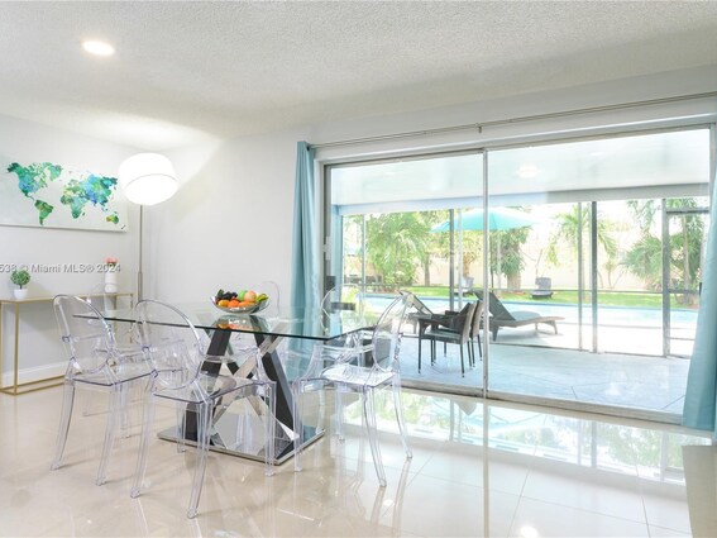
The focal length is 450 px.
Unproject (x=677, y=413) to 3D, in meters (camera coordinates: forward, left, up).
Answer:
(3.27, -2.31, -1.04)

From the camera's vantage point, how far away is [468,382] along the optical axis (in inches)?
159

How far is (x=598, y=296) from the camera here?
3.61 metres

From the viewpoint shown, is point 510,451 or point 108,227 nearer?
point 510,451

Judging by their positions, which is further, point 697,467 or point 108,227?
point 108,227

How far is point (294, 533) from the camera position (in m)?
1.94

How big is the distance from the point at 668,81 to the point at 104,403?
5057 mm

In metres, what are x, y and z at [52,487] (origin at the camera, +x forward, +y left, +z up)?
(2.33, 1.56, -1.12)

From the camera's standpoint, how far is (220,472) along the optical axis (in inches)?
99.3

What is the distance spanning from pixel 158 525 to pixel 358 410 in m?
1.83

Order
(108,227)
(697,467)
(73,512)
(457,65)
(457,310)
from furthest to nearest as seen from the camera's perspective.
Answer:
(108,227)
(457,310)
(457,65)
(697,467)
(73,512)

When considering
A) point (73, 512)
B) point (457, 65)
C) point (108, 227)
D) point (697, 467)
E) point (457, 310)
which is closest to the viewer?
point (73, 512)

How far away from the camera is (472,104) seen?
3860 millimetres

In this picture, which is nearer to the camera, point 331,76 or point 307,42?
point 307,42

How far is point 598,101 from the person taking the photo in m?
3.42

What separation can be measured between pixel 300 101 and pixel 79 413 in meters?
3.08

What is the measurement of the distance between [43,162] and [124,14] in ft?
8.67

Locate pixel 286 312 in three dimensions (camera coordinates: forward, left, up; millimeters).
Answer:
(3502, 554, -331)

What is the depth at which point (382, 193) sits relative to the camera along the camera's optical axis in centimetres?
445

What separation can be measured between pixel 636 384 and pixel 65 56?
4.76m

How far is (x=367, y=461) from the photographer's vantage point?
266cm

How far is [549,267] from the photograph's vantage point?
12.4ft

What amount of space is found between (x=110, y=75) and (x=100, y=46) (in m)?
0.48
